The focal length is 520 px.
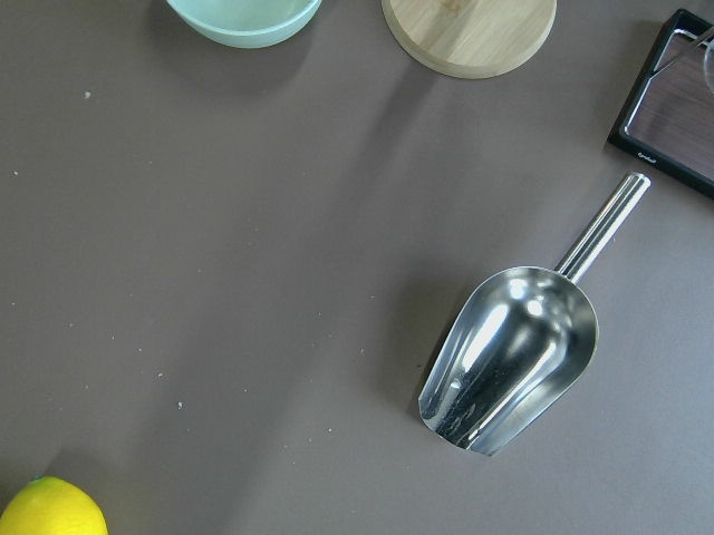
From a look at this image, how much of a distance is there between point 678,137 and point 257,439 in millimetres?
421

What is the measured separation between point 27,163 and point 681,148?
53.1 centimetres

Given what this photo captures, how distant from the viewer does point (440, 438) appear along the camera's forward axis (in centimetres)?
39.3

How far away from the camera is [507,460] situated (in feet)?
1.291

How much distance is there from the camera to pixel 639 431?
0.402 m

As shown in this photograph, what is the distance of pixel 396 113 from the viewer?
0.427m

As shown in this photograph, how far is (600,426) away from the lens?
0.401 m

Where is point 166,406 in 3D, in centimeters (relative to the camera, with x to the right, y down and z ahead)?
(-14.3, 10.5, 38.6)

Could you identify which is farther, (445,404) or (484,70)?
(484,70)

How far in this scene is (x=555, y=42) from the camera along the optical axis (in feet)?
1.455

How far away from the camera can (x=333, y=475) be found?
38.6cm

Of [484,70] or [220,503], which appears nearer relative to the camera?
[220,503]

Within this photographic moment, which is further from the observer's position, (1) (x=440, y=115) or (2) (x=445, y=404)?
(1) (x=440, y=115)

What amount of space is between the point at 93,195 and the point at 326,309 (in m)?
0.203

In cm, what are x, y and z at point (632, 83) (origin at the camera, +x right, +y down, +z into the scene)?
(23.5, -15.7, 44.3)

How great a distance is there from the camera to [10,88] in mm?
411

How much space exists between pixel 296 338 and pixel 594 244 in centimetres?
23.0

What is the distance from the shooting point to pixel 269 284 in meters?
0.402

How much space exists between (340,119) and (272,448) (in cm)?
26.4

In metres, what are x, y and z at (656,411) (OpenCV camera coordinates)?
(0.235, 0.115, 0.405)

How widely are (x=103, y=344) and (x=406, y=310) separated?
0.762 feet
